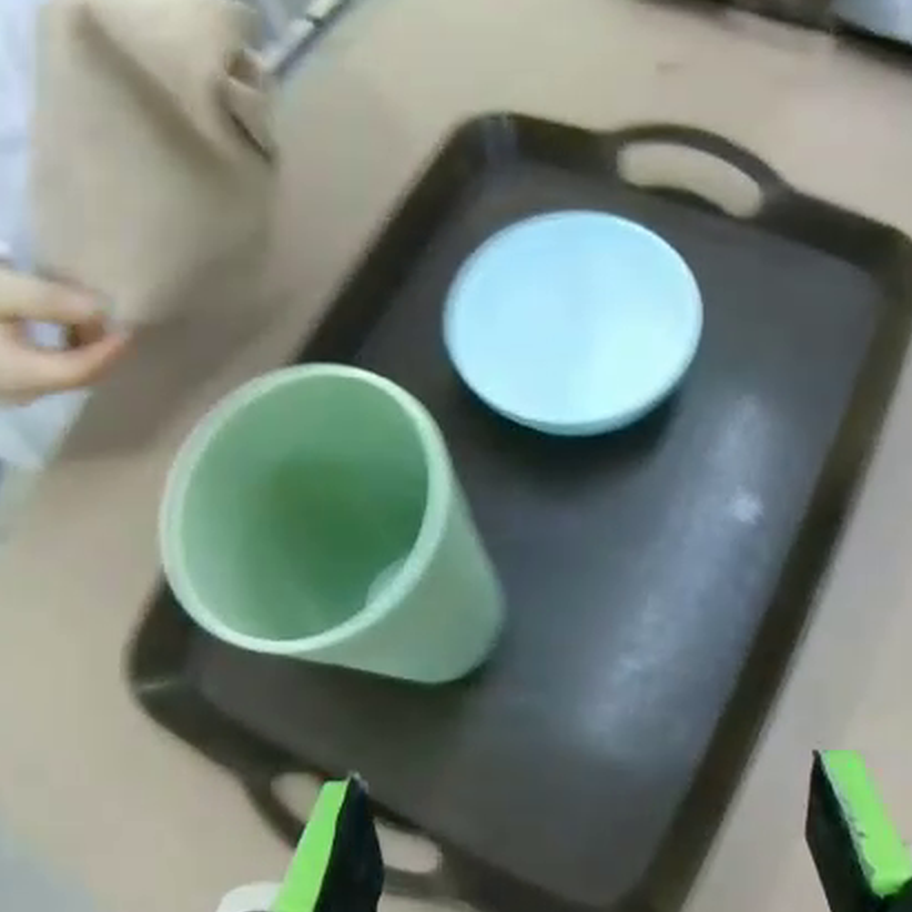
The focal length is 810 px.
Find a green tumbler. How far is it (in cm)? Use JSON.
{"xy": [320, 540], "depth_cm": 31.7}
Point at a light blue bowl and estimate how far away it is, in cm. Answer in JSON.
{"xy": [573, 311], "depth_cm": 35.7}
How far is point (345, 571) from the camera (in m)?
0.347
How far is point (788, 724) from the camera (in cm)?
34.1
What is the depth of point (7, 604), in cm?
40.9
